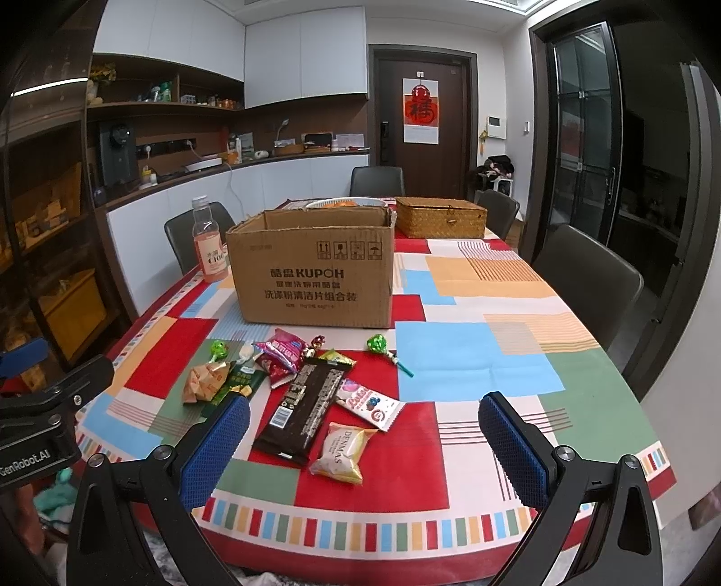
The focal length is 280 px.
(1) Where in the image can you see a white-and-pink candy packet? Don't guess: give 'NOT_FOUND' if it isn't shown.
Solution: [372, 404]
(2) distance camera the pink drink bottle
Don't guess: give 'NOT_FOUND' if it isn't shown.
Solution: 51.8 cm
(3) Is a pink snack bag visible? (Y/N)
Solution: Y
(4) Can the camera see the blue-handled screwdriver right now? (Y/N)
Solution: N
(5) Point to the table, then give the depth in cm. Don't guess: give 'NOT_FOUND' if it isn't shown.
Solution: [473, 325], 40.7 cm
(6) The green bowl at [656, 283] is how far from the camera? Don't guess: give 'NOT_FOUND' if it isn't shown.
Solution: NOT_FOUND
